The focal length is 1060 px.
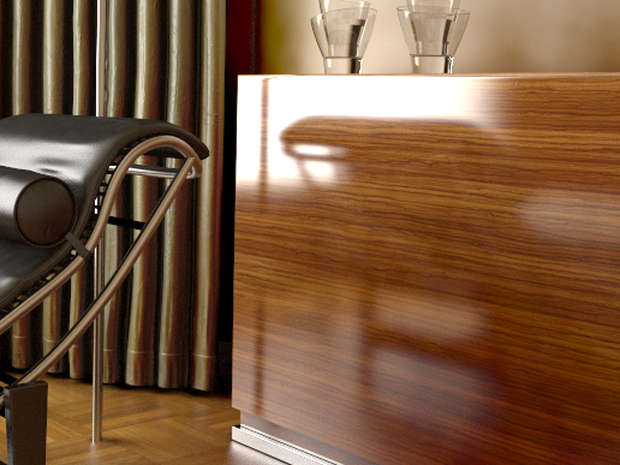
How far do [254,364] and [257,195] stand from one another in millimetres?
404

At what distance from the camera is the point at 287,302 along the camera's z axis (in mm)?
2451

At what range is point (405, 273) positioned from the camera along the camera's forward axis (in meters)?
2.19

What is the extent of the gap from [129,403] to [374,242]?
1027mm

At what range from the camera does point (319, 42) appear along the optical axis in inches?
97.3

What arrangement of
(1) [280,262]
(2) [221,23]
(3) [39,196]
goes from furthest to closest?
(2) [221,23], (1) [280,262], (3) [39,196]

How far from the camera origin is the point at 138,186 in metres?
2.96

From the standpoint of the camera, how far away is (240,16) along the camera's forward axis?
10.3 ft

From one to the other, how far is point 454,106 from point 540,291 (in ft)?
1.26

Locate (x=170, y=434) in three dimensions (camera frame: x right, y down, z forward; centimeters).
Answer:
(-35, 50, 267)

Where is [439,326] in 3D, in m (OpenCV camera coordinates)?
(0.25, 0.18, 2.13)

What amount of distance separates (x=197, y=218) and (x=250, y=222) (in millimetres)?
487

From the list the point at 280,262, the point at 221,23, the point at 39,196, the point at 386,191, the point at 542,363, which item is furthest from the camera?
the point at 221,23

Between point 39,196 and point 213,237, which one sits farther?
point 213,237

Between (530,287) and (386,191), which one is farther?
(386,191)

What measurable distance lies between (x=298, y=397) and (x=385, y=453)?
0.27 m

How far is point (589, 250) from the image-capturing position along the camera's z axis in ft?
6.16

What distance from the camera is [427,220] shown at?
7.00 feet

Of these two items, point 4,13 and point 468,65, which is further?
point 4,13

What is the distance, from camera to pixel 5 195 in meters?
1.84

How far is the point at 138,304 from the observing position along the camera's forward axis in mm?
2991

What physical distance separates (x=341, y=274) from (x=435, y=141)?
0.39 meters

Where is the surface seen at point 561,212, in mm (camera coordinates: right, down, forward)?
(437, -38, 1912)
